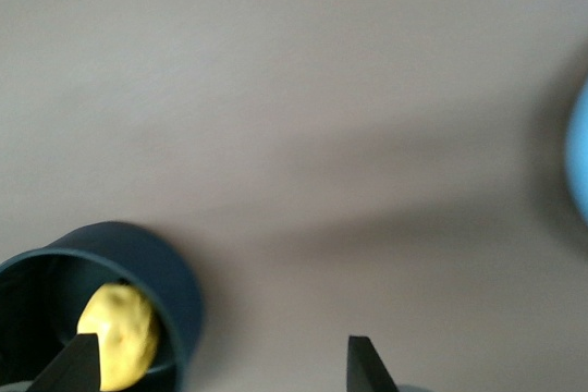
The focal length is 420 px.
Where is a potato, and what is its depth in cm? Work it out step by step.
Pixel: (118, 333)
Edges: (101, 286), (139, 379)
Size in the image = sqrt((139 - 101)^2 + (379 - 286)^2) = 100 px
Actual size ≈ 8.4 cm
Depth = focal length * actual size / size in the image = 420 * 8.4 / 100 = 35.3 cm
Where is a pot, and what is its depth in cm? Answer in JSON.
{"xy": [176, 299], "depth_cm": 32.5}
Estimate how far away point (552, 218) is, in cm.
31.4
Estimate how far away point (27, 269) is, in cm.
35.1
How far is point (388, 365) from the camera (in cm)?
36.1
